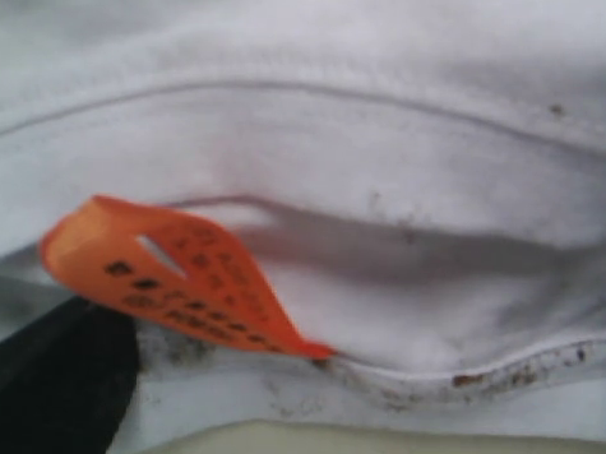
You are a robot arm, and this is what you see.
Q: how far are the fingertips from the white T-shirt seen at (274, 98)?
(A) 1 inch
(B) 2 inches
(B)
